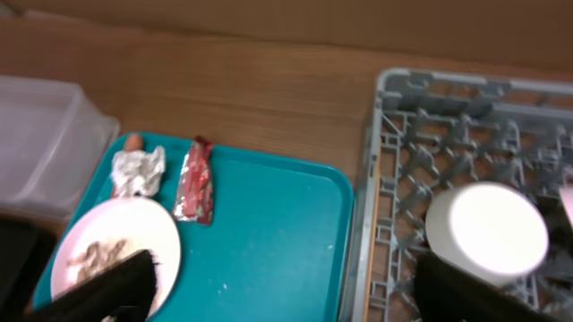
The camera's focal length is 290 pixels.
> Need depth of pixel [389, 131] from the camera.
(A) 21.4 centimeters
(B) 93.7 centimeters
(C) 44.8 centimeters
C
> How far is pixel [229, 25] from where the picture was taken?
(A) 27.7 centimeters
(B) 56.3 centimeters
B
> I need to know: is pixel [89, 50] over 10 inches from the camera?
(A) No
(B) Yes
B
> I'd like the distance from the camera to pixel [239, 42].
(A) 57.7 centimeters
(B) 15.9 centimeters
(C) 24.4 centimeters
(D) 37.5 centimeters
A
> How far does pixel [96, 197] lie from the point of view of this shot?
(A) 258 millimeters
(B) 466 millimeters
B
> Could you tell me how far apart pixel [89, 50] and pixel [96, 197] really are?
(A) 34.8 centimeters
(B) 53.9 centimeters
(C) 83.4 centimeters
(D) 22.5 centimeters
A
